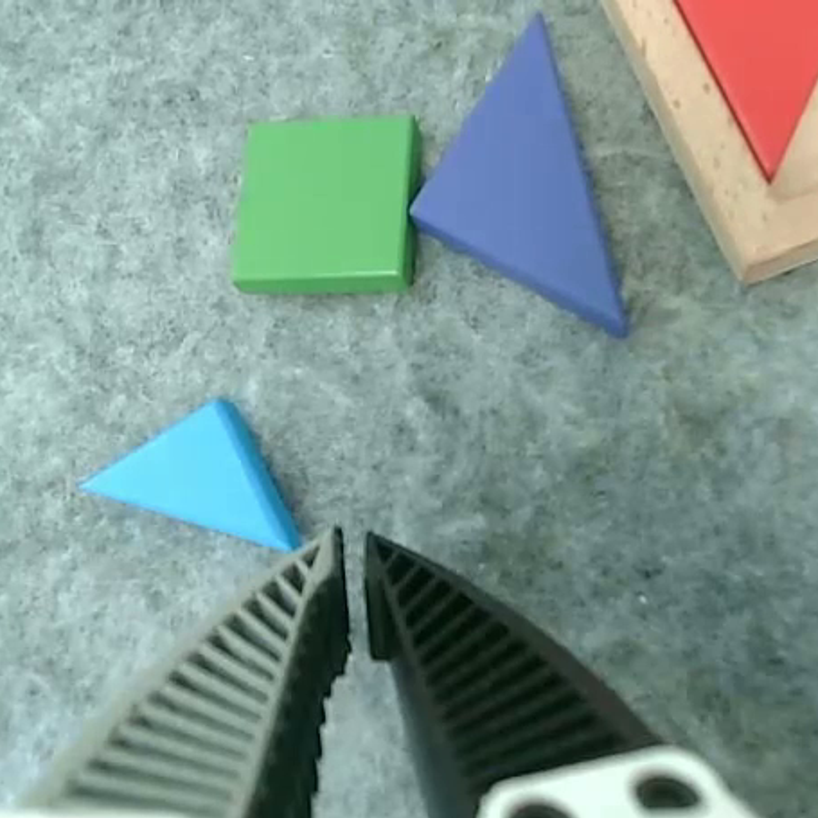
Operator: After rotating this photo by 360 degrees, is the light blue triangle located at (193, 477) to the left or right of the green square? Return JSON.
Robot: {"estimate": "left"}
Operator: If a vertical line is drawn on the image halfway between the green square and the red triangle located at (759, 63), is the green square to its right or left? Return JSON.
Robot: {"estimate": "left"}
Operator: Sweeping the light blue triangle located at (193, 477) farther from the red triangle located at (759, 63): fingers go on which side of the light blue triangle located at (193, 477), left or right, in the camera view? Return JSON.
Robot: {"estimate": "right"}
